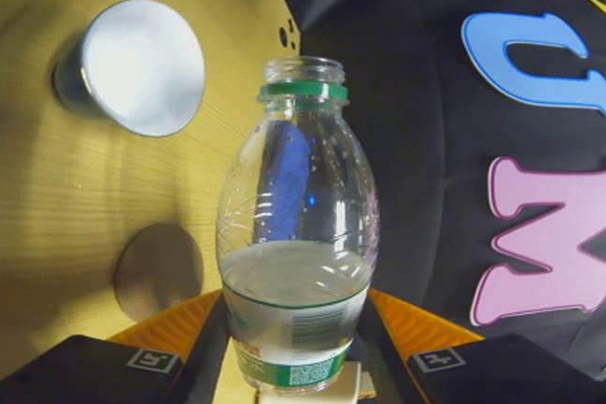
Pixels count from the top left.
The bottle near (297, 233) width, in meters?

0.061 meters.

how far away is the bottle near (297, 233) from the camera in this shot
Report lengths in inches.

3.9 inches.

